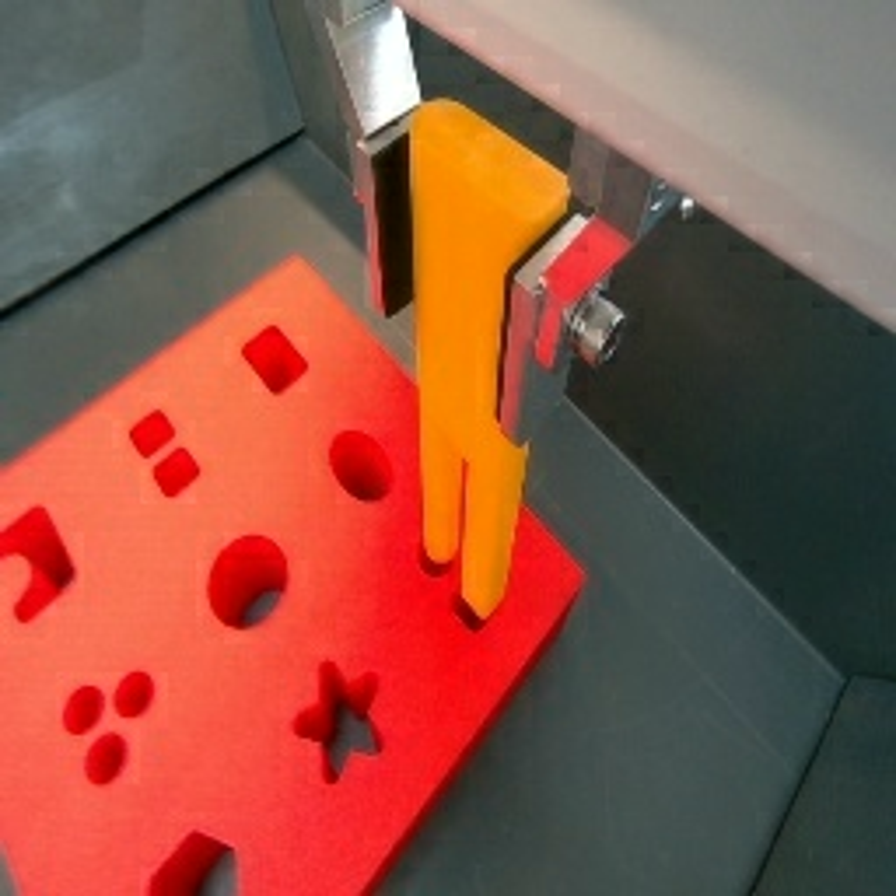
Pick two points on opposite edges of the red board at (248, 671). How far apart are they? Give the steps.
Real span ≈ 23.2 cm
Edge pixels: (42, 442), (400, 840)
Apparent span = √((400 − 42)² + (840 − 442)²) = 535 px
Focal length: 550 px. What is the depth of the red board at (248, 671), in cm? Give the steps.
Depth = focal length × real span ÷ apparent span = 550 × 23.2 ÷ 535 = 23.9 cm
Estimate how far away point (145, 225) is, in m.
0.419
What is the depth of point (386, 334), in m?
0.386
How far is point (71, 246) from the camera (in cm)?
39.4
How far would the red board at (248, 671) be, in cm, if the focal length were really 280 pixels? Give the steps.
Depth = focal length × real span ÷ apparent span = 280 × 23.2 ÷ 535 = 12.1 cm
